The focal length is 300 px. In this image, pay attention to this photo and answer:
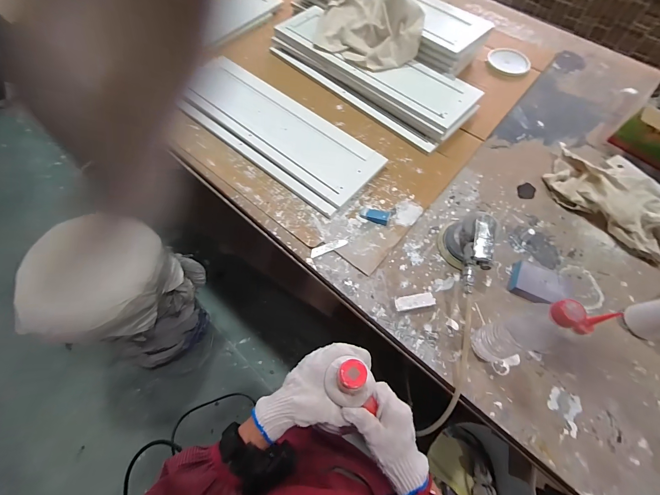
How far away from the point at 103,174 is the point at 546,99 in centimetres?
175.5

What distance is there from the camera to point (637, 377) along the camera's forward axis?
0.542m

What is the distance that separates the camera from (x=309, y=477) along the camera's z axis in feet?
1.238

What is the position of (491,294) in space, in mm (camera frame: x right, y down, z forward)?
(322, 95, 605)

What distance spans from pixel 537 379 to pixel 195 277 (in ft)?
3.068

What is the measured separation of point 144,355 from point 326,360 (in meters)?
0.997

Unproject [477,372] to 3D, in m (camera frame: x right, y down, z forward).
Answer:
(0.259, 0.220, 0.535)

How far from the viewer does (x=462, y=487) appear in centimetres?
94.3

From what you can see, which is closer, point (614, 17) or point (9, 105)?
point (614, 17)

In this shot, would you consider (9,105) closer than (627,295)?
No

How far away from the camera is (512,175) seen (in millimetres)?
742

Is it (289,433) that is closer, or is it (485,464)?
(289,433)

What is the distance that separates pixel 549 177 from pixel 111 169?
1.671m

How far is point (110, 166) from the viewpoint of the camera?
139.7 centimetres

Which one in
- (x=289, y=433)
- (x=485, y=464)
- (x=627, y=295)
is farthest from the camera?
(x=485, y=464)

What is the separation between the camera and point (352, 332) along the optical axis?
1333 mm

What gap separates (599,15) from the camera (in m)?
1.451

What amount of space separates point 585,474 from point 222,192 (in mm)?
841

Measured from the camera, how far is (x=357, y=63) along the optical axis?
80.7cm

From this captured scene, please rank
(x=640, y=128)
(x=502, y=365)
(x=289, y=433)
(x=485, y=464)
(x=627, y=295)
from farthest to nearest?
(x=485, y=464) → (x=640, y=128) → (x=627, y=295) → (x=502, y=365) → (x=289, y=433)

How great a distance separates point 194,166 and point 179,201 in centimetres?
80.8

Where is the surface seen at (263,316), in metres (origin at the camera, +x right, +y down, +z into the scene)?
(-0.306, 0.315, 1.395)

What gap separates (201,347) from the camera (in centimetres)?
127.6
